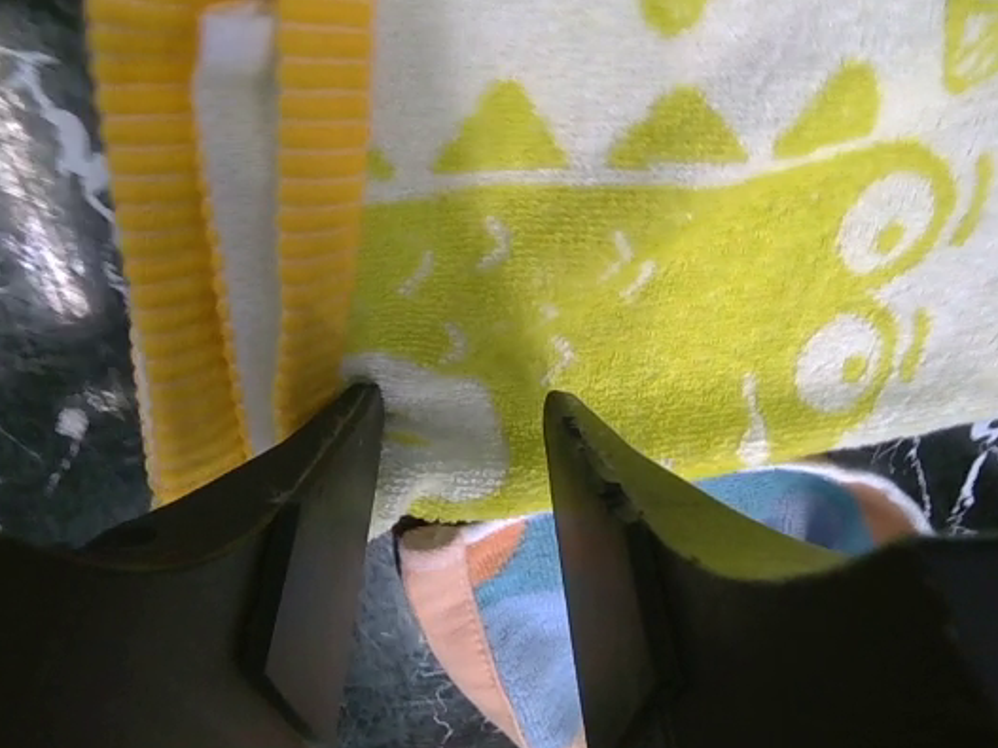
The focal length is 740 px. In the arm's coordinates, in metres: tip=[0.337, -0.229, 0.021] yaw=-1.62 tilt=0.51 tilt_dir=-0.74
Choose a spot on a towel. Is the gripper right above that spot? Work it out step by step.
Towel: pixel (701, 125)
Where the gripper would land: (457, 409)
Offset right in the image: about 0.045 m
Offset up in the image: about 0.055 m
Image right, in the arm's axes = (cos(yaw), sin(yaw)) = (cos(-1.62), sin(-1.62)) = (-0.049, -0.999)
Image up, in the arm's axes = (-sin(yaw), cos(yaw)) = (0.999, -0.049)
Move = offset right * image right + offset up * image up = 0.045 * (-0.049, -0.999) + 0.055 * (0.999, -0.049) = (0.053, -0.048) m
Target = tip + move = (0.337, -0.229) + (0.053, -0.048) = (0.390, -0.277) m
Distance to move = sqrt(0.053^2 + (-0.048)^2) = 0.072 m
Lined up (within 0.02 m)? 0.072 >= 0.02, so no
